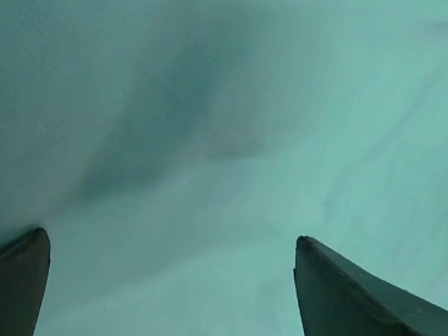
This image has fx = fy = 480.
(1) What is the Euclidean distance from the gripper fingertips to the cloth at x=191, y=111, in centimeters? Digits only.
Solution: 4.3
